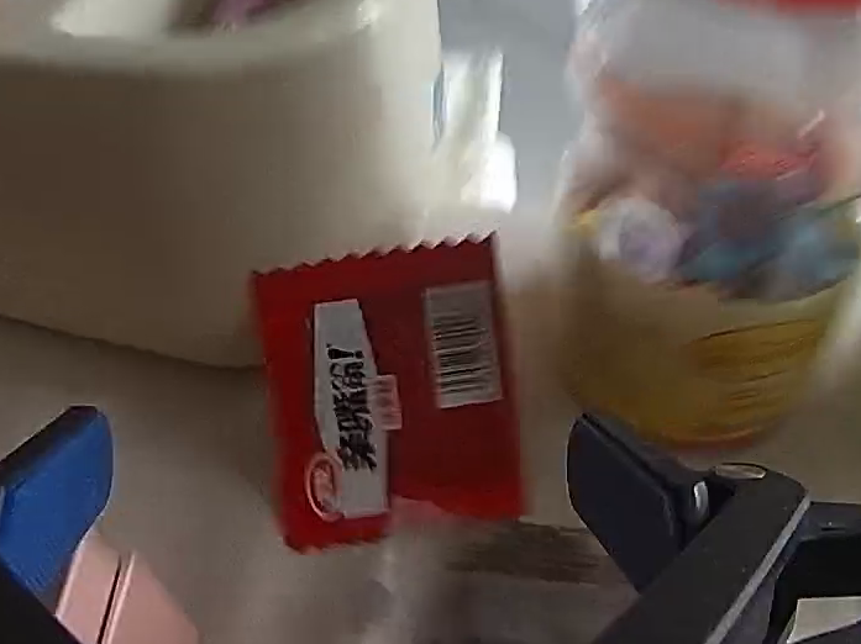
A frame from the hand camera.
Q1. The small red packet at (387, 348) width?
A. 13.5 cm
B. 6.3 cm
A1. B

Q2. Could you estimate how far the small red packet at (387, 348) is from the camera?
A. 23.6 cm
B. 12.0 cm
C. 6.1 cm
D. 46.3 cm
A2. A

